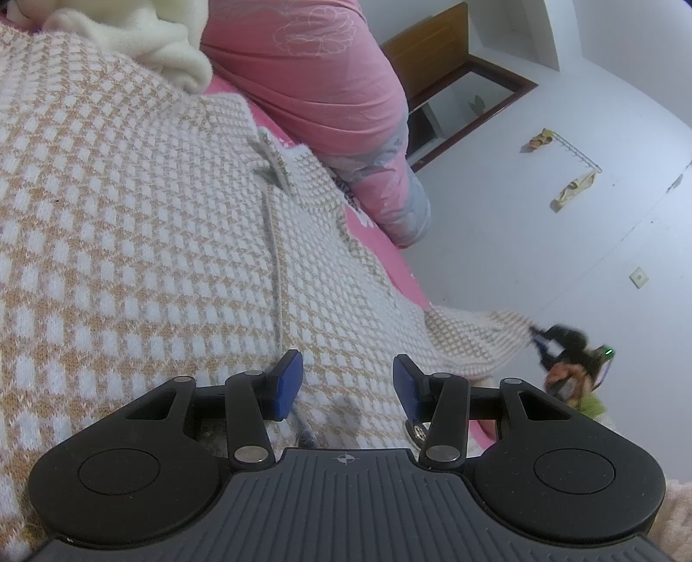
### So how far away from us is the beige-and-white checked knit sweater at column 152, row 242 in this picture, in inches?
About 4.8 inches.

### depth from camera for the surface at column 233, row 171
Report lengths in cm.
About 23.7 centimetres.

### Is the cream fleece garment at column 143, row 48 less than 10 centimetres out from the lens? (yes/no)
No.

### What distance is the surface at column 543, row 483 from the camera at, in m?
About 0.047 metres.

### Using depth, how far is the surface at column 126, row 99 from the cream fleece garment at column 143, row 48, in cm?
About 8.5 centimetres.

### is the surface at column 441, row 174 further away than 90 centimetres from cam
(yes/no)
Yes.

